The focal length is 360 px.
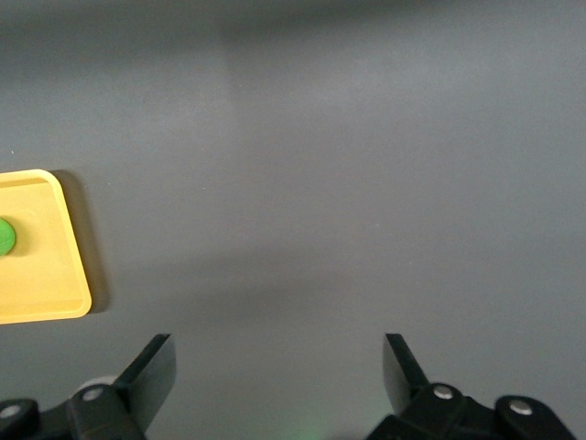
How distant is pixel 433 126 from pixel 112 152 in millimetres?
518

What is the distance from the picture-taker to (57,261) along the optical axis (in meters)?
0.64

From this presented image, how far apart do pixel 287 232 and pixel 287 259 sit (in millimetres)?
48

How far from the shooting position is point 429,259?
589 mm

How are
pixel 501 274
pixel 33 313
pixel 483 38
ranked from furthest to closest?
pixel 33 313 > pixel 501 274 > pixel 483 38

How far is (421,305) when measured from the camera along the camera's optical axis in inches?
23.94

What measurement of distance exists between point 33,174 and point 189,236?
10.53 inches

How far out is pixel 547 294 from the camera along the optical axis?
0.59 metres

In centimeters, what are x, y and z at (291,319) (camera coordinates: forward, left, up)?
(63.0, 0.7, -17.4)

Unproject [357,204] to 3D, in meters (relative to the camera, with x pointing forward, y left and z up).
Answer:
(0.576, -0.101, 0.027)

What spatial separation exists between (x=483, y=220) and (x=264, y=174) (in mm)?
362

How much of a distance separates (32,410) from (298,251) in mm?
509

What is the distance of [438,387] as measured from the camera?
0.353 ft

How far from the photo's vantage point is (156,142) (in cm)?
57.5

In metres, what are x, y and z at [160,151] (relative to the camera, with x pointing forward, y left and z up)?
(0.578, 0.220, 0.114)

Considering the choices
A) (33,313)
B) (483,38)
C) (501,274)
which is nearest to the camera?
(483,38)

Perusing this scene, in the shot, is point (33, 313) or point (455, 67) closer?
point (455, 67)

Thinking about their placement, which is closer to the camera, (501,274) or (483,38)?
(483,38)

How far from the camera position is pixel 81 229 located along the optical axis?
2.028 feet

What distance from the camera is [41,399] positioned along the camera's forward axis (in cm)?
70.7

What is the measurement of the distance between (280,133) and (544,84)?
0.40 metres

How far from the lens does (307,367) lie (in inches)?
25.59

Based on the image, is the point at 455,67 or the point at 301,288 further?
the point at 301,288
